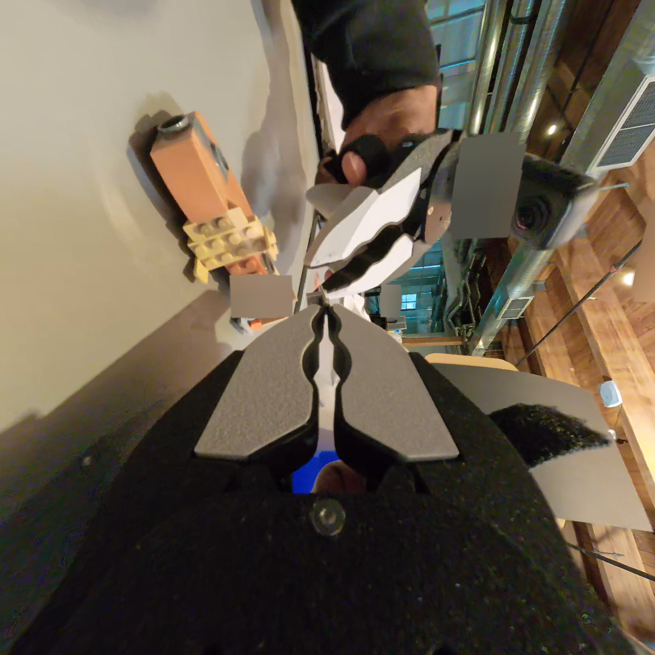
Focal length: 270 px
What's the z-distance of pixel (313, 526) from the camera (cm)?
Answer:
4.9 centimetres.
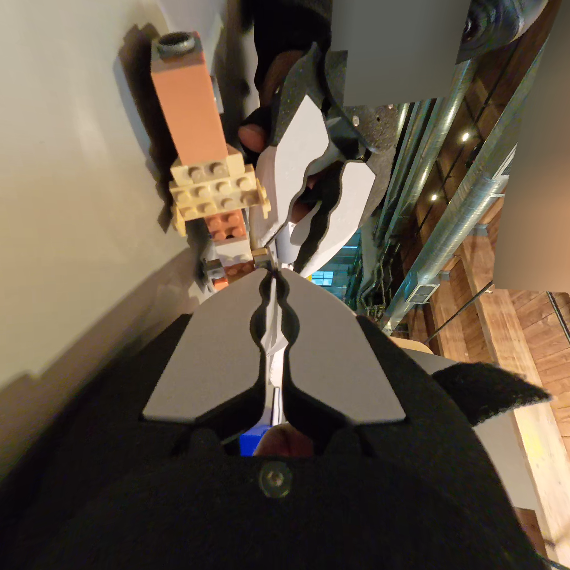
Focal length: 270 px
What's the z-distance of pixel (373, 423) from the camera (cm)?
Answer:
6.3 centimetres.
